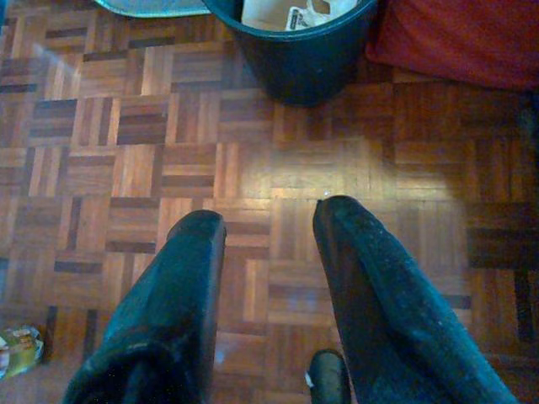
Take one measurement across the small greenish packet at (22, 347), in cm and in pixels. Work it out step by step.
Physical size ≈ 9.4 cm
Endpoints: (22, 326), (22, 372)
Apparent size = 372 - 326 = 46 px
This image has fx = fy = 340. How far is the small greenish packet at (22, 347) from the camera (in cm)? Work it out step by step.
Depth = focal length × physical size / apparent size = 340 × 9.4 / 46 = 69.5 cm
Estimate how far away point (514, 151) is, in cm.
65.8
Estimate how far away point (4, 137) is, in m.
0.881
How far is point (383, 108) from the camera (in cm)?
71.3
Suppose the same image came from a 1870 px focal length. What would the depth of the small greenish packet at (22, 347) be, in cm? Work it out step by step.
Depth = focal length × physical size / apparent size = 1870 × 9.4 / 46 = 382.1 cm
